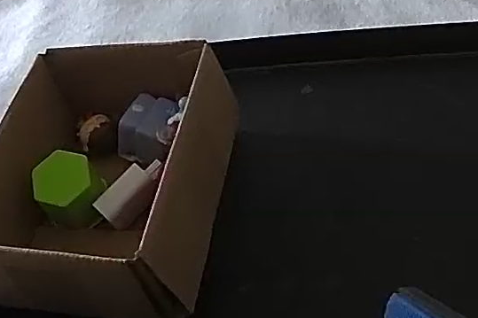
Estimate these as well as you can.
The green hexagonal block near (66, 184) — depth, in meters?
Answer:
About 0.477 meters
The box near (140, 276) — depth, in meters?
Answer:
About 0.373 meters
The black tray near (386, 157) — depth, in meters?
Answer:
About 0.469 meters
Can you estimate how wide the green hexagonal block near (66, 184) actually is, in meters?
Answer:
About 0.048 meters
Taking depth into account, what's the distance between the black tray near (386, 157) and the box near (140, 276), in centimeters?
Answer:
About 21.1 centimeters
